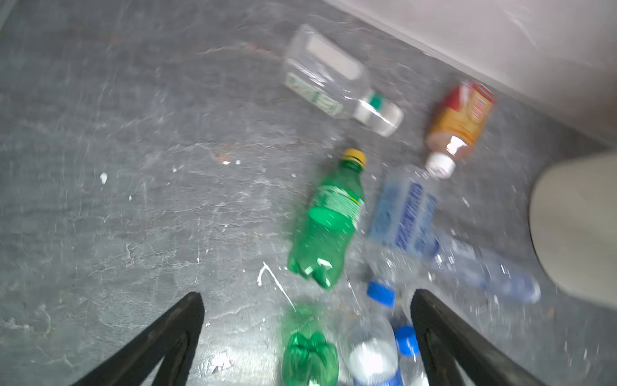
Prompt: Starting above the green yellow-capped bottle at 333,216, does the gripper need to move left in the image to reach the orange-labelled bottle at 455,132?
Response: no

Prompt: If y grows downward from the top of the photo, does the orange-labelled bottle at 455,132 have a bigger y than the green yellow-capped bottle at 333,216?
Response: no

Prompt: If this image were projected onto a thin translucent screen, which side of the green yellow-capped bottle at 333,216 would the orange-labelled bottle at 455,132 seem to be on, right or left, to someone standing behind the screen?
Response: left

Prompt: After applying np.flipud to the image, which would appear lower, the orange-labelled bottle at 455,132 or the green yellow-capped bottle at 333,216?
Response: the orange-labelled bottle

